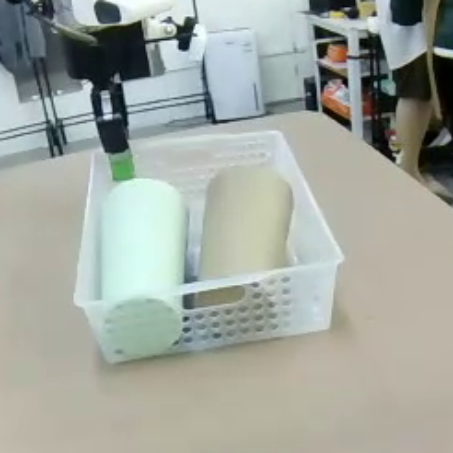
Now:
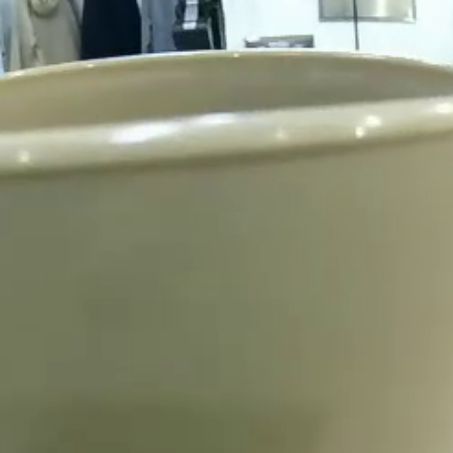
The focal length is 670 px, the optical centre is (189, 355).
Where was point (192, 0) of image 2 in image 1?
[105, 94]
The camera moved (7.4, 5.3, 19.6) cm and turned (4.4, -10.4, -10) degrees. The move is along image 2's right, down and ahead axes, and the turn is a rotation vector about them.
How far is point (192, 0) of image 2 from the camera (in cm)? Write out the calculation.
Same point in image 1: (105, 94)
Lens distortion: too large to triangulate
Estimated depth ~ 46.4 cm
